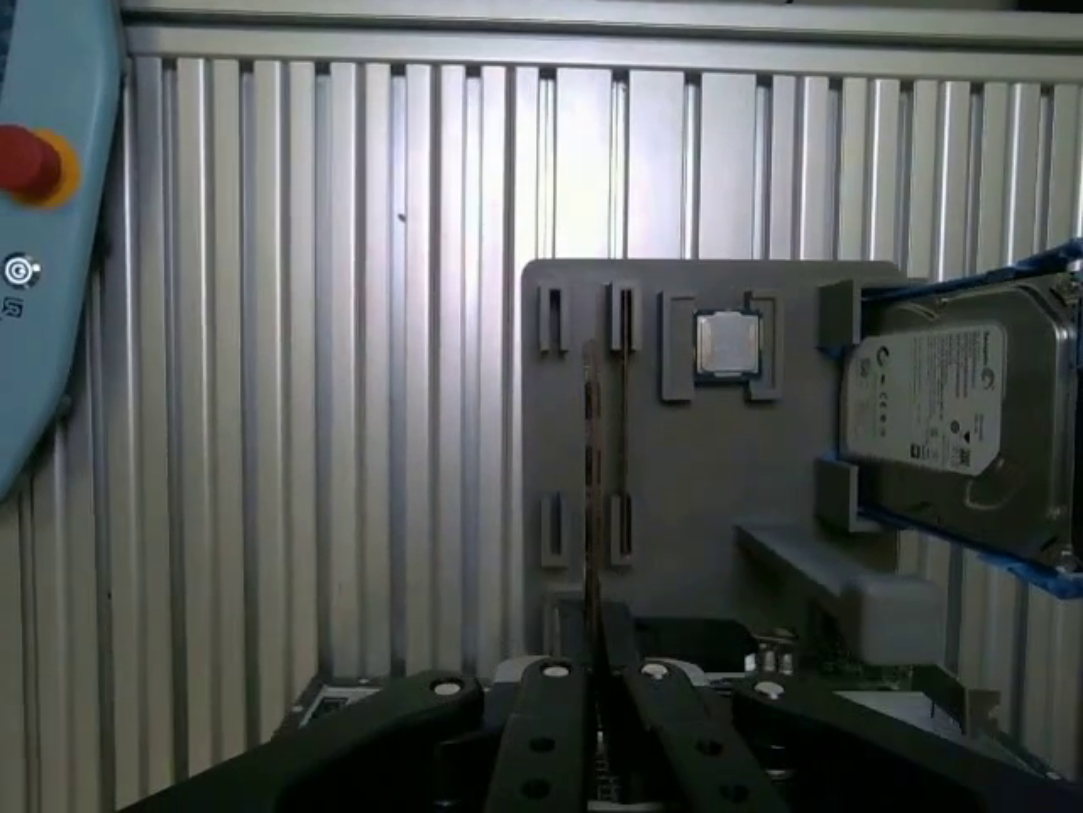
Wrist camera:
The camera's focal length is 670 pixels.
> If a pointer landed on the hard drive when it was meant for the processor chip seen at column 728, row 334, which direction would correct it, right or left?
Left
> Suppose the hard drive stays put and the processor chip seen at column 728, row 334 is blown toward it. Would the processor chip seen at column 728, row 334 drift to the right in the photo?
Yes
